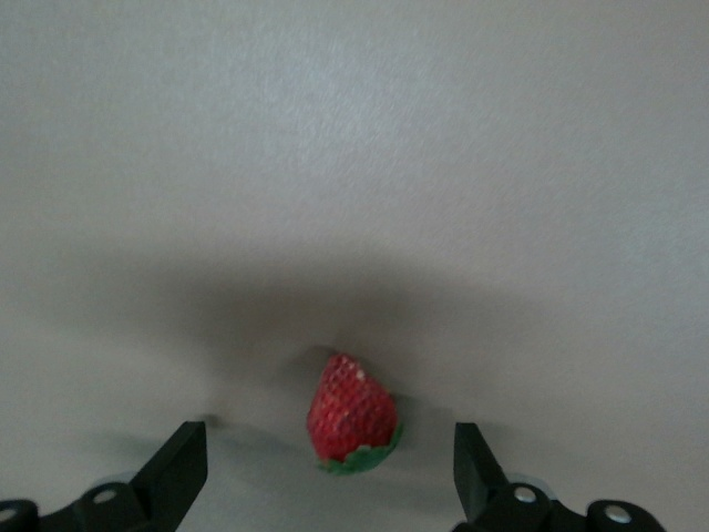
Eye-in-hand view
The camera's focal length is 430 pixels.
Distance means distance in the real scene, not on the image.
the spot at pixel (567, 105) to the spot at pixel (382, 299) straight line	8.9 centimetres
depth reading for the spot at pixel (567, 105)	14.1 centimetres
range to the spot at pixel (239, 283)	14.2 centimetres
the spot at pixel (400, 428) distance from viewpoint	14.0 centimetres
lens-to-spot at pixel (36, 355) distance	14.1 centimetres
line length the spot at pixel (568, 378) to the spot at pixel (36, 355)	18.5 centimetres
